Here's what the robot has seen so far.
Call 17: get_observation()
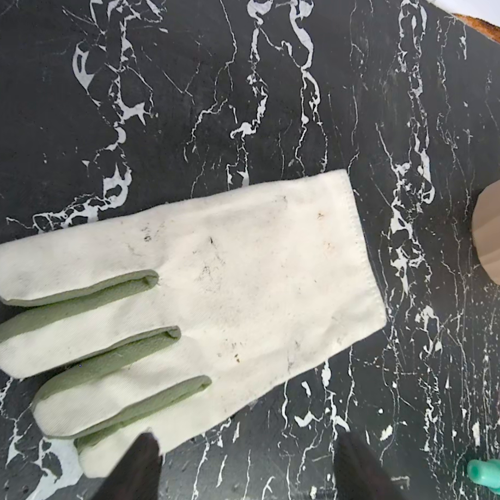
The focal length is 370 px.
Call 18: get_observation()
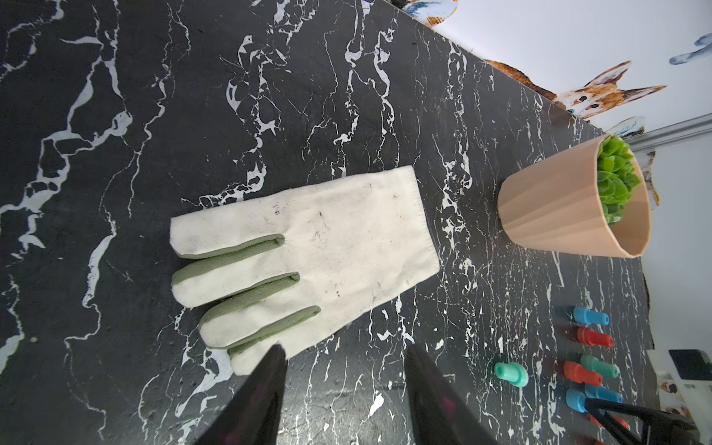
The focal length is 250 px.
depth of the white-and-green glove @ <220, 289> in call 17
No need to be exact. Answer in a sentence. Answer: I'd estimate 0.24 meters.
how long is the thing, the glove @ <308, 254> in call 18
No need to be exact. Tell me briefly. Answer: Around 0.26 meters long.
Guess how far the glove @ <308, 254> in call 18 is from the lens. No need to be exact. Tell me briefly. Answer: Somewhere near 0.23 meters.
